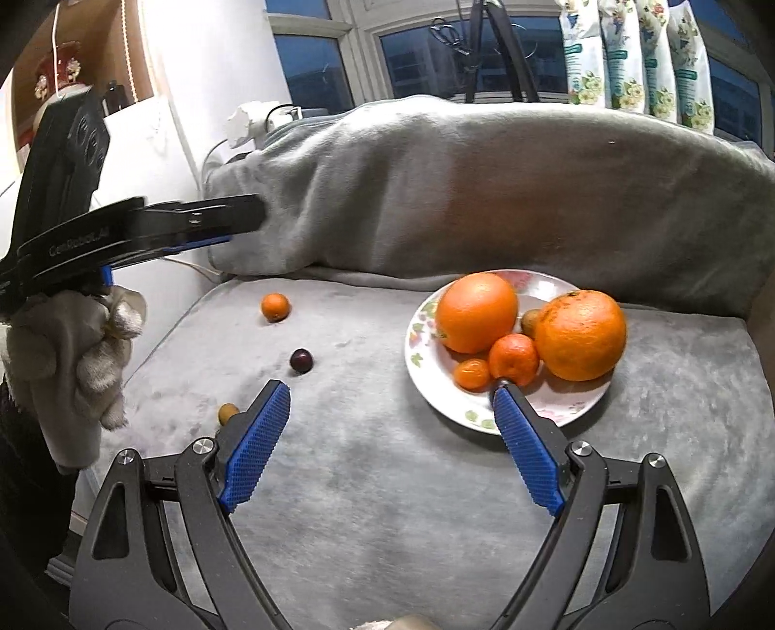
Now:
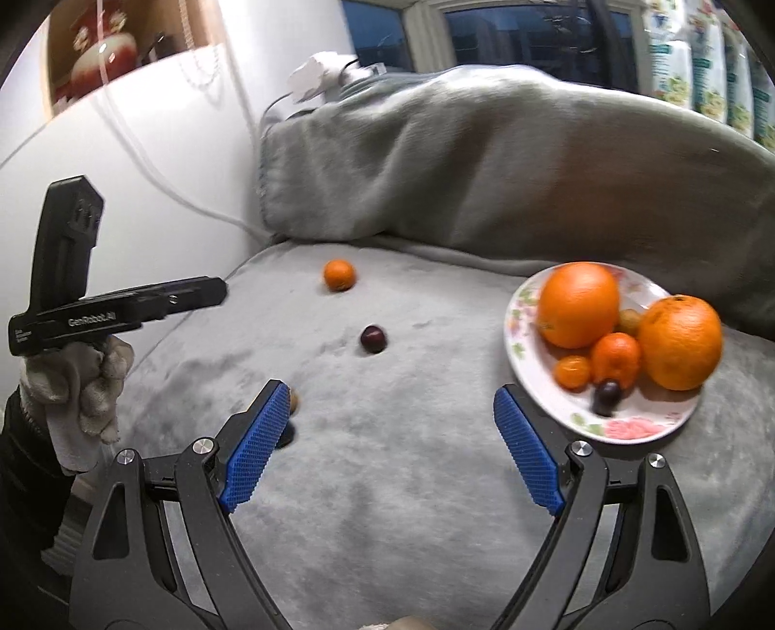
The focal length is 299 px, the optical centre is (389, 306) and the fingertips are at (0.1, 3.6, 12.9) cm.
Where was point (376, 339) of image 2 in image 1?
[304, 360]
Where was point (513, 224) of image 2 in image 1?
[420, 245]
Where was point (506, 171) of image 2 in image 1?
[406, 199]
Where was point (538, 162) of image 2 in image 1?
[432, 186]
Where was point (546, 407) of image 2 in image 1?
[441, 408]
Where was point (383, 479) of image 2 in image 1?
[310, 477]
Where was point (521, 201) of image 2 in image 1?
[423, 224]
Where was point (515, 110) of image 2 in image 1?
[408, 141]
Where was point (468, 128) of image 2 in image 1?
[369, 164]
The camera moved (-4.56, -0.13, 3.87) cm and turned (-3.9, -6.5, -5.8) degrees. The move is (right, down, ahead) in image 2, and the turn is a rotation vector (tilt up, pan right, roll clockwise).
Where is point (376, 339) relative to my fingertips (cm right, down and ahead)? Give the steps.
Same point in image 1: (304, 360)
Lens distortion: too large to triangulate
Depth ≈ 25.2 cm
Right of the camera = (x - centre x) × depth / focal length = (376 - 389) × 25.2 / 299 = -1.1 cm
Down from the camera = (y - centre y) × depth / focal length = (339 - 306) × 25.2 / 299 = 2.8 cm
From the fingertips = (right, down, depth) - fingertips = (-1.1, 2.8, 25.2) - (0.1, 3.6, 12.9) = (-1.2, -0.8, 12.3) cm
Would the fingertips close on that exact spot? no
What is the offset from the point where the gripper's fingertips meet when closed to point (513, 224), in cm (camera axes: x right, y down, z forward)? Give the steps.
Same point in image 1: (420, 245)
Lens distortion: too large to triangulate
Depth ≈ 27.1 cm
Right of the camera ≈ 12.2 cm
Down from the camera ≈ -8.1 cm
From the fingertips = (right, down, depth) - fingertips = (12.2, -8.1, 27.1) - (0.1, 3.6, 12.9) = (12.1, -11.7, 14.2) cm
Would the fingertips close on that exact spot? no
